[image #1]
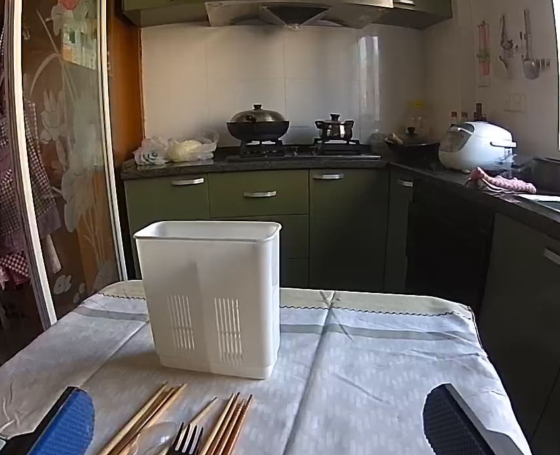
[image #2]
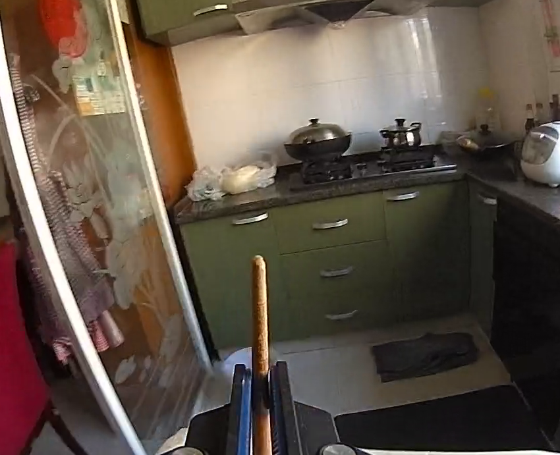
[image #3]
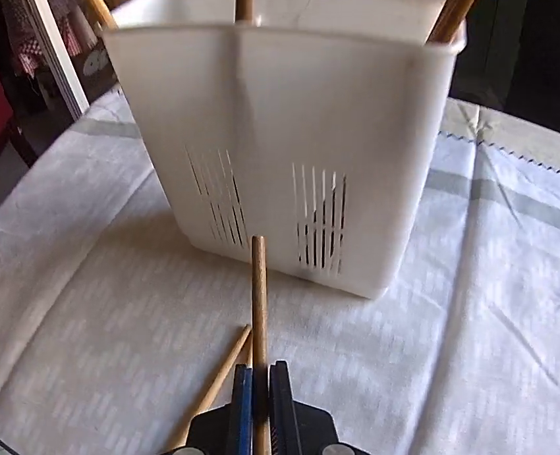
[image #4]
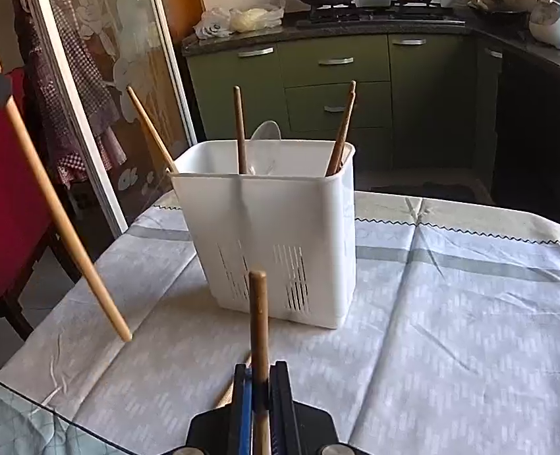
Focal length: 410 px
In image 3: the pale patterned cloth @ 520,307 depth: 0.21 metres
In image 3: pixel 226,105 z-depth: 0.15 metres
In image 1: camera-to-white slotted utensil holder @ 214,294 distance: 0.39 metres
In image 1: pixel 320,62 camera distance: 2.29 metres
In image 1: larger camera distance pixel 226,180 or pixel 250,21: pixel 250,21
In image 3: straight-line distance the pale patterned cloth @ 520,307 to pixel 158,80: 0.23 metres
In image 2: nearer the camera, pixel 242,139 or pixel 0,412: pixel 0,412
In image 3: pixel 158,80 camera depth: 0.15 metres
